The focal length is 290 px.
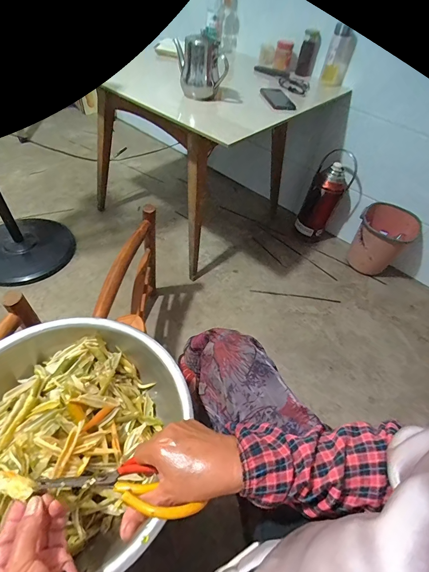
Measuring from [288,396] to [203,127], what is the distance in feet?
2.974

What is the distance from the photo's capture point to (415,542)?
20.7 centimetres

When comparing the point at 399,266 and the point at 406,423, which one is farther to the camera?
the point at 399,266

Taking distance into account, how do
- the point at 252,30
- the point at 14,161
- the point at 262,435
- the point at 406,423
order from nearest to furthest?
the point at 262,435
the point at 406,423
the point at 252,30
the point at 14,161

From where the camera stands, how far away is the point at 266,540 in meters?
0.354

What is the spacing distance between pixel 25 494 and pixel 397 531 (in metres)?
0.342

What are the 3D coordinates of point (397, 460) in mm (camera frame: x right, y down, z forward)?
(193, 185, 311)

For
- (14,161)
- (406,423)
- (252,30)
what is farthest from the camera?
(14,161)

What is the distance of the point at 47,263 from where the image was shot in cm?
128.6

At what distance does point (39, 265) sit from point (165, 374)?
3.396 ft

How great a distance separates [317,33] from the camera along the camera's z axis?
105.9cm

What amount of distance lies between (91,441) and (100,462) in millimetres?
36

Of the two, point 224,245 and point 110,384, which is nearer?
point 110,384

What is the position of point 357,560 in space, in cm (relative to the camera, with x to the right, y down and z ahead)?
(10.3, 19.7, 21.1)

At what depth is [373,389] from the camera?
1.027 meters

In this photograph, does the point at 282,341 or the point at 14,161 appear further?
the point at 14,161

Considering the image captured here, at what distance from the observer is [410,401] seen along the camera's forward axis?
1025 millimetres

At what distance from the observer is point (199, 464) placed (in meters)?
0.312

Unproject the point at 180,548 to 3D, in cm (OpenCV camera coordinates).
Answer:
(-7.9, 60.5, 67.6)

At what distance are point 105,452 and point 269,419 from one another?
9.49 inches

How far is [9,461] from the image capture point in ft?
1.253

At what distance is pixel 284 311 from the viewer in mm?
1193

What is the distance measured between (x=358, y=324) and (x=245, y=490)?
3.527 ft
